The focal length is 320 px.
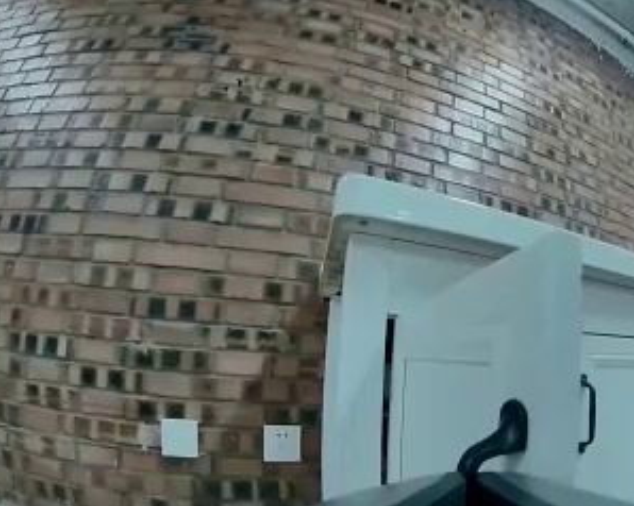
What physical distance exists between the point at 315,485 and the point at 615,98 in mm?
2363

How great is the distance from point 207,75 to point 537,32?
1579 millimetres

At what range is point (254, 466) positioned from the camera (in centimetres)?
70.0

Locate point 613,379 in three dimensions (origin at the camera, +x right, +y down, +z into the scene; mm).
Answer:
(463, 201, 337)

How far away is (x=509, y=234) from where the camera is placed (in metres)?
0.360

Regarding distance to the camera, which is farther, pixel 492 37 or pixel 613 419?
pixel 492 37

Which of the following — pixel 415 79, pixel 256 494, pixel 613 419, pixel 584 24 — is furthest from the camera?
pixel 584 24

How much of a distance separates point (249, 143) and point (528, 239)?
81.6 centimetres

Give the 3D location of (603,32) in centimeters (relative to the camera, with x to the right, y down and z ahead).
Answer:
(177.9, -172.0, 148.4)

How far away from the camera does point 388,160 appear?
0.960 meters

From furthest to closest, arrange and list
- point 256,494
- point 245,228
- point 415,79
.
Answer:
point 415,79 > point 245,228 > point 256,494

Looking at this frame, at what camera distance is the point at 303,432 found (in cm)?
73.1

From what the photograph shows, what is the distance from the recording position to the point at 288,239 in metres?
0.884

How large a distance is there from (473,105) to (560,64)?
2.631 feet

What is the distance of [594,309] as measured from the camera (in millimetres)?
374

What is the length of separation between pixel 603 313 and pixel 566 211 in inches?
32.30

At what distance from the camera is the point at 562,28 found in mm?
1381

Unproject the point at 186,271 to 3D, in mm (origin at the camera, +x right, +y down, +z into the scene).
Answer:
(-328, 39, 852)

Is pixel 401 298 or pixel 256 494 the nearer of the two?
pixel 401 298

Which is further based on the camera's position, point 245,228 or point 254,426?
point 245,228

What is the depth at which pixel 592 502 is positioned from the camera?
0.149 ft

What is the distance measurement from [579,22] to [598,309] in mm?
2314

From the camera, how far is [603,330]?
1.190ft
